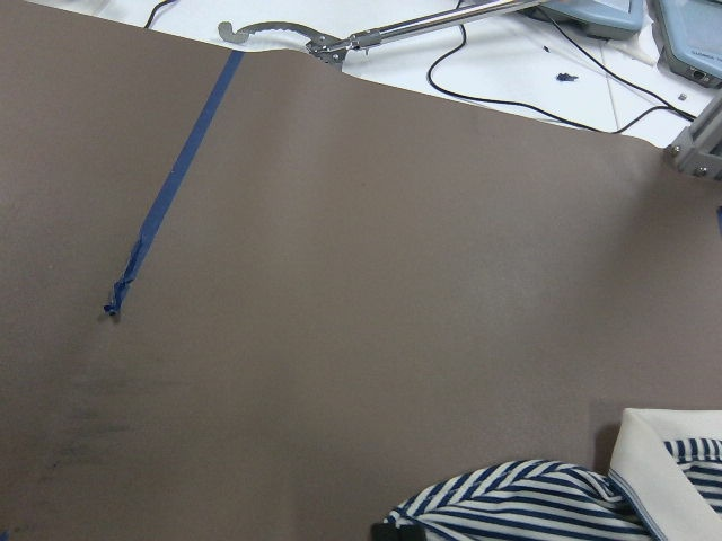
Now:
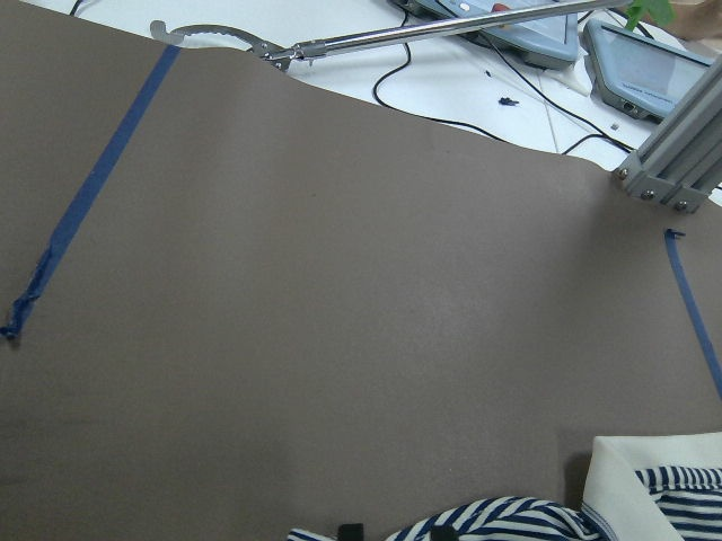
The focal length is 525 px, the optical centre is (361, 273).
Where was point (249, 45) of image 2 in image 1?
[308, 39]
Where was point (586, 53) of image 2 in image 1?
[653, 21]
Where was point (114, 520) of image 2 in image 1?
[197, 462]
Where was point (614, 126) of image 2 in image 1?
[682, 97]
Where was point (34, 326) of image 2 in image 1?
[130, 305]
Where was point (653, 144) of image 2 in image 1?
[706, 120]
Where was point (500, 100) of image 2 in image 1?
[558, 76]
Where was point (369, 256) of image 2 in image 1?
[414, 240]
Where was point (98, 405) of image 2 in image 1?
[182, 370]
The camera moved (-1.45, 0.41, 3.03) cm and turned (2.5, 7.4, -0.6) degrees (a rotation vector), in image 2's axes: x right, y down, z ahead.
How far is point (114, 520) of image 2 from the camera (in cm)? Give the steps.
In image 1: (197, 462)
Lens distortion: small
Without the rotation = (197, 462) rotated by (-2.5, -7.4, 0.6) degrees = (113, 497)
Shift in y = 497 - 520 = -23 px
Pixels from centre = 497 - 273 = 224 px
Depth = (focal length × move down - pixels from centre × move ahead) / shift = (525 × 0.41 - 224 × 3.03) / (-23) = (215.25 - 678.72) / (-23) = -463.47 / (-23) = 20.2 cm
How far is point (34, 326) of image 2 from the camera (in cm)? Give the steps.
In image 1: (130, 305)
Lens distortion: small
Without the rotation = (130, 305) rotated by (-2.5, -7.4, 0.6) degrees = (42, 328)
Shift in x = 42 - 34 = 8 px, too small to triangulate
Estimated depth ≈ 23.7 cm
